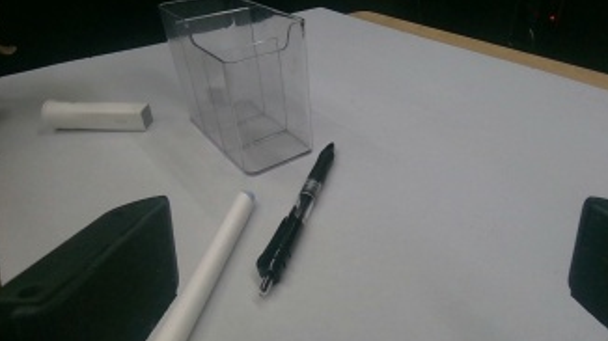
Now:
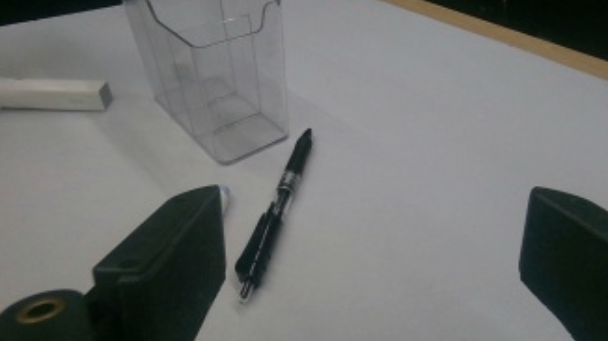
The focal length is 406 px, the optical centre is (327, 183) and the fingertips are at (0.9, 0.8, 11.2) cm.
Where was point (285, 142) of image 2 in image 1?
[309, 155]
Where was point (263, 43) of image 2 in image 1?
[289, 60]
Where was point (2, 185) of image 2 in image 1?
[53, 192]
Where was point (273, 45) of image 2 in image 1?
[297, 63]
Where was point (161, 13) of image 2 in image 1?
[198, 37]
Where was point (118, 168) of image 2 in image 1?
[154, 179]
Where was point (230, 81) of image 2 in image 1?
[259, 103]
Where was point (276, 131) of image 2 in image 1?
[301, 145]
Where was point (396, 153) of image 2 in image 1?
[418, 164]
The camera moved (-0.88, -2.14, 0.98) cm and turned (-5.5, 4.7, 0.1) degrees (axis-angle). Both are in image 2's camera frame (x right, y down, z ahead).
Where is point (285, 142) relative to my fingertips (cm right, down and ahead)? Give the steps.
In image 1: (309, 155)
Lens distortion: small
Without the rotation = (309, 155) rotated by (5.5, -4.7, -0.1) degrees = (275, 115)
Shift in y = 115 − 142 = -27 px
Pixels from centre = 115 − 183 = -68 px
Depth = (focal length × move down − pixels from centre × move ahead) / shift = (406 × (-2.14) − (-68) × 0.98) / (-27) = (-868.84 − (-66.64)) / (-27) = -802.2 / (-27) = 29.7 cm
Right of the camera = (x − centre x) × depth / focal length = (285 − 327) × 29.7 / 406 = -3.1 cm
Down from the camera = (y − centre y) × depth / focal length = (142 − 183) × 29.7 / 406 = -3.0 cm
From the fingertips = (right, down, depth) − fingertips = (-3.1, -3.0, 29.7) − (0.9, 0.8, 11.2) = (-4.0, -3.8, 18.5) cm
Would closing now pinch that exact spot? no
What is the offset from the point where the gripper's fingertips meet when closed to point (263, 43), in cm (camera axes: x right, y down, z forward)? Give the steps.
In image 1: (289, 60)
Lens distortion: small
Without the rotation = (289, 60) rotated by (5.5, -4.7, -0.1) degrees = (253, 14)
Shift in y = 14 − 43 = -29 px
Pixels from centre = 14 − 183 = -169 px
Depth = (focal length × move down − pixels from centre × move ahead) / shift = (406 × (-2.14) − (-169) × 0.98) / (-29) = (-868.84 − (-165.62)) / (-29) = -703.22 / (-29) = 24.2 cm
Right of the camera = (x − centre x) × depth / focal length = (263 − 327) × 24.2 / 406 = -3.8 cm
Down from the camera = (y − centre y) × depth / focal length = (43 − 183) × 24.2 / 406 = -8.3 cm
From the fingertips = (right, down, depth) − fingertips = (-3.8, -8.3, 24.2) − (0.9, 0.8, 11.2) = (-4.7, -9.1, 13.0) cm
Would closing now pinch that exact spot? no
